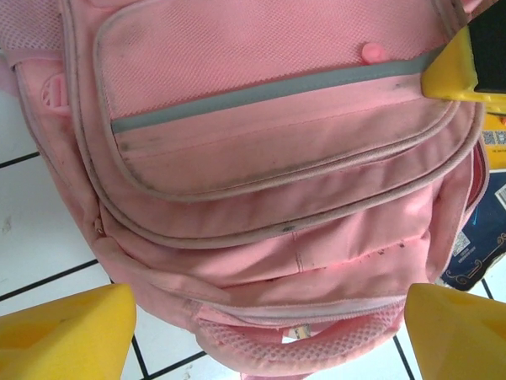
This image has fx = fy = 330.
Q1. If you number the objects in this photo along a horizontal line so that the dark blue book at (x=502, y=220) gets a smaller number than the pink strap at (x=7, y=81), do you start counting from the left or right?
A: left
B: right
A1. B: right

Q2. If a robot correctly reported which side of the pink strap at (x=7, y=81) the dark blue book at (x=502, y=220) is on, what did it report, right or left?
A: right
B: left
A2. A: right

